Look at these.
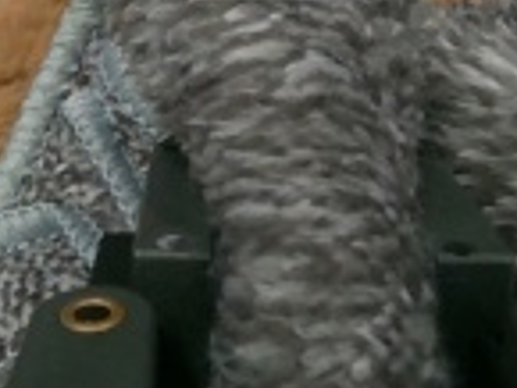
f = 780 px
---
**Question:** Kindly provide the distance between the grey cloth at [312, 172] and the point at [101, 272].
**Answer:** 2.5 centimeters

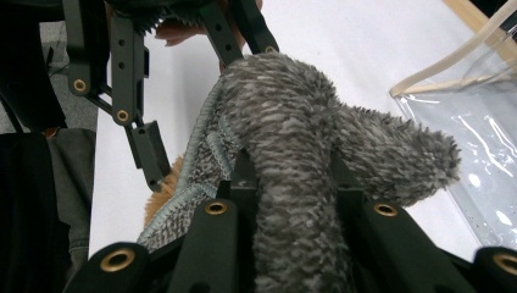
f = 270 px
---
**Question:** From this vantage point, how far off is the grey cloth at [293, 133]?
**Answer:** 8.0 centimeters

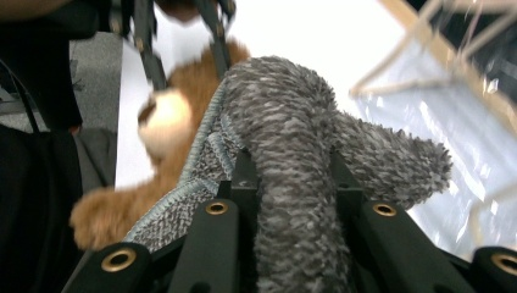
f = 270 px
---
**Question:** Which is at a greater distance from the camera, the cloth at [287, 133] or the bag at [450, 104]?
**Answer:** the bag

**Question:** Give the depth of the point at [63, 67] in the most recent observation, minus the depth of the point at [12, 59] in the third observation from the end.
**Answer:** 30.3 centimeters

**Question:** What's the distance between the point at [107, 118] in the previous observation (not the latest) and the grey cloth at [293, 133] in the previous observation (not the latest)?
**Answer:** 23.7 centimeters

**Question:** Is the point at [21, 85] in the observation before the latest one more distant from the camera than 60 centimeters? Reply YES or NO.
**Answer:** NO

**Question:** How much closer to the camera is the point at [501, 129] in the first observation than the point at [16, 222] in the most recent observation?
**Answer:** 18.1 centimeters

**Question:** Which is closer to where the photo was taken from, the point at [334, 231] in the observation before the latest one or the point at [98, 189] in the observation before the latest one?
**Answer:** the point at [334, 231] in the observation before the latest one

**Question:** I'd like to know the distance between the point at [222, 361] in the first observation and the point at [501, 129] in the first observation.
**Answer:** 4.8 centimeters

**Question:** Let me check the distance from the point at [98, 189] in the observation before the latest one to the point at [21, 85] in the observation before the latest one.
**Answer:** 29.0 centimeters

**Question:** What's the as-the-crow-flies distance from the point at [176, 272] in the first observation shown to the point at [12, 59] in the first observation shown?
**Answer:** 8.1 centimeters

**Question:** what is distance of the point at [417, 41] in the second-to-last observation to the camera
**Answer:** 36.7 centimeters

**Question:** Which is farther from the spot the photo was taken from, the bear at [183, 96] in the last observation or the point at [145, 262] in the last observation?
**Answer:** the bear at [183, 96] in the last observation

